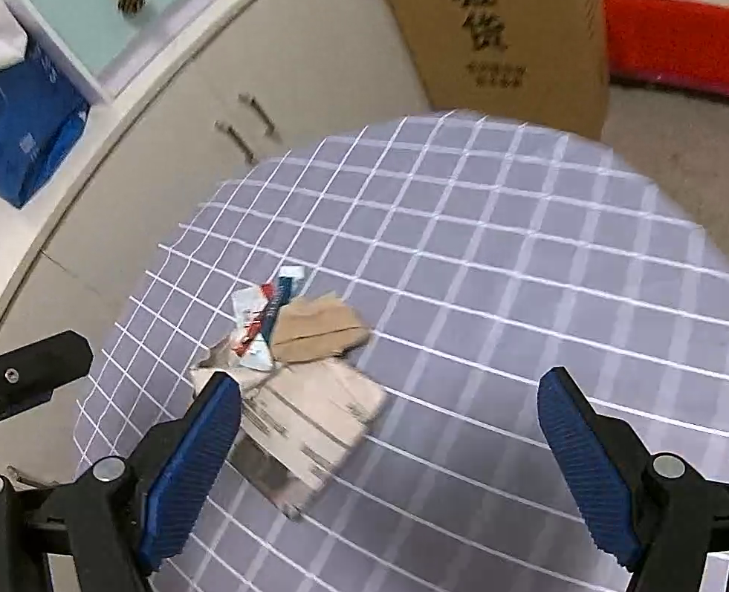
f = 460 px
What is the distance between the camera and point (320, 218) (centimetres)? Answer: Roughly 38.9 centimetres.
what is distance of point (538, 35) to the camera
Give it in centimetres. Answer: About 81.5 centimetres.
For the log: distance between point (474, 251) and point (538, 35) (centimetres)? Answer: My estimate is 78.4 centimetres.
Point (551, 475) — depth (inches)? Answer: 8.8 inches, roughly.
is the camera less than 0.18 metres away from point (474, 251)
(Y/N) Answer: N
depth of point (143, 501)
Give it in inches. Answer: Somewhere near 2.7 inches.
